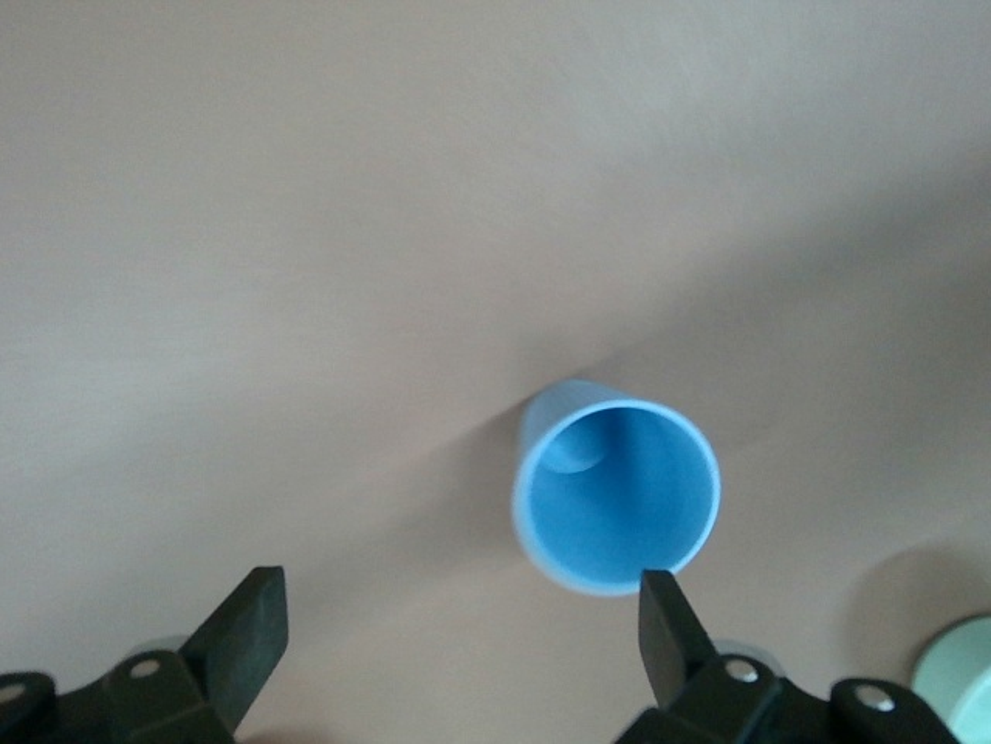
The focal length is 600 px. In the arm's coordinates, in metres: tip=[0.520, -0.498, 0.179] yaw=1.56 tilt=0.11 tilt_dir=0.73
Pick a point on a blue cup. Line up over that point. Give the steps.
Blue cup: at (617, 473)
Going straight down, the gripper lands at: (459, 437)
Offset right in the image ≈ 0.084 m
Offset up in the image ≈ -0.017 m
Image right, in the arm's axes = (cos(yaw), sin(yaw)) = (cos(1.56), sin(1.56)) = (0.011, 1.000)
Image up, in the arm's axes = (-sin(yaw), cos(yaw)) = (-1.000, 0.011)
Move = offset right × image right + offset up × image up = 0.084 × (0.011, 1.000) + (-0.017) × (-1.000, 0.011) = (0.018, 0.084) m
Goal = tip + move = (0.520, -0.498) + (0.018, 0.084) = (0.538, -0.414) m
Length of the move = √(0.018² + 0.084²) = 0.086 m
Lined up before moving (within 0.02 m)? 0.086 ≥ 0.02, so no
